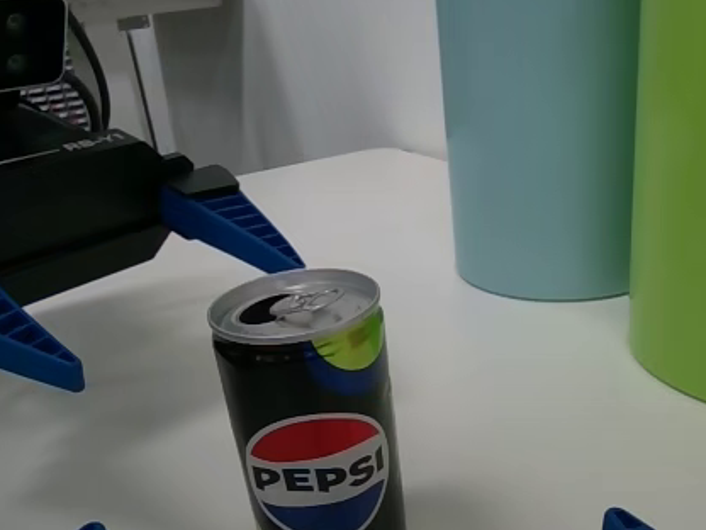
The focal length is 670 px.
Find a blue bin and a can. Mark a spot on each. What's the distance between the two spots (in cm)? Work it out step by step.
Blue bin: pixel (537, 33), depth: about 35.3 cm
Can: pixel (306, 381), depth: about 18.2 cm
Gap across the image: about 20.9 cm
Depth gap = 35.3 - 18.2 = 17.1 cm
Total distance = sqrt(gap across the image^2 + depth gap^2) = sqrt(20.9^2 + 17.1^2) = 27.0 cm
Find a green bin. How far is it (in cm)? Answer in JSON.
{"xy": [698, 211], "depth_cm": 27.8}
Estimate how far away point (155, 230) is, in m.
0.341
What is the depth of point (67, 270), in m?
0.312
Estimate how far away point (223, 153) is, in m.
1.981
